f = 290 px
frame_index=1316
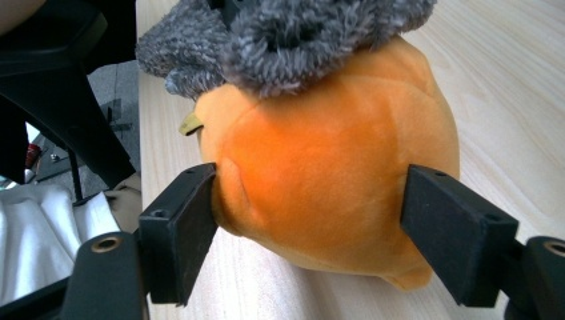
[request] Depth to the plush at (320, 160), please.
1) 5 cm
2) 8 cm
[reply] 2
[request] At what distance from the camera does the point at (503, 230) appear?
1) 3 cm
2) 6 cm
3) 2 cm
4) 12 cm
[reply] 2
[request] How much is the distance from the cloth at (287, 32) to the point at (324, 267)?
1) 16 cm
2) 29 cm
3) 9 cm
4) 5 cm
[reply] 3
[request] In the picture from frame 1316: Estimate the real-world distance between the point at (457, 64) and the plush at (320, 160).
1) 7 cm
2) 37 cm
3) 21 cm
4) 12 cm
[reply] 3
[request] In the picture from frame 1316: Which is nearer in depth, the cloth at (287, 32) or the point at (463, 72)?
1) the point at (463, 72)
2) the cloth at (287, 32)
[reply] 2
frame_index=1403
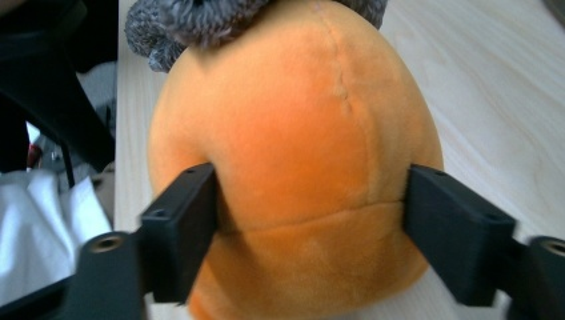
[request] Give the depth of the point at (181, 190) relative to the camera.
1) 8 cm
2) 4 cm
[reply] 1
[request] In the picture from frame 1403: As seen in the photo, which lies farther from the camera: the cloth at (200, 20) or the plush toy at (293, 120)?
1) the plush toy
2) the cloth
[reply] 2
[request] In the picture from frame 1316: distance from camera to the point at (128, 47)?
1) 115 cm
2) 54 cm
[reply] 1
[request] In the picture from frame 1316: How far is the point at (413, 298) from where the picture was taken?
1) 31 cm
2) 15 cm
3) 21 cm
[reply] 2
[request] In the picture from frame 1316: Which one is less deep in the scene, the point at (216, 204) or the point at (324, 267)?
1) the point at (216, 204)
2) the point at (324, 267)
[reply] 1
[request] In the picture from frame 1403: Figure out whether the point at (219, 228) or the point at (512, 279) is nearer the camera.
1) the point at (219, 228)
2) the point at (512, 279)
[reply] 2
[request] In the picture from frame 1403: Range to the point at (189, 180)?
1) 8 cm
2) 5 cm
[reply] 1
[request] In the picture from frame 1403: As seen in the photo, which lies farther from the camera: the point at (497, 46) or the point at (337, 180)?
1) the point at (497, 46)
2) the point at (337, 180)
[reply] 1
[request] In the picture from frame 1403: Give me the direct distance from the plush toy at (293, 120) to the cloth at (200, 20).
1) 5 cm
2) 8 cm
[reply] 1
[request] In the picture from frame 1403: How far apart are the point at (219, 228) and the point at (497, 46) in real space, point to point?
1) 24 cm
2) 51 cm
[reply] 1
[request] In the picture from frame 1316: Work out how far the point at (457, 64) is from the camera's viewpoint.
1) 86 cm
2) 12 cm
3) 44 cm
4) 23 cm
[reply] 4
